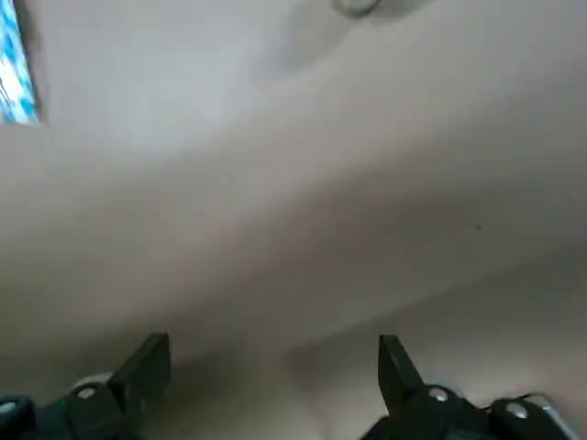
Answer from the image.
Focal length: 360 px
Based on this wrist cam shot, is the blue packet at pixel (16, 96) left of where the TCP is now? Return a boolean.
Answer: True
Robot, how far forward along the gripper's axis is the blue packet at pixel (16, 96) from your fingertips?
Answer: Looks like 177 millimetres.
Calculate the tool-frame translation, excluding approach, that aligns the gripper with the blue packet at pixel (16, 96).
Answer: Move 245 millimetres left and 145 millimetres up.
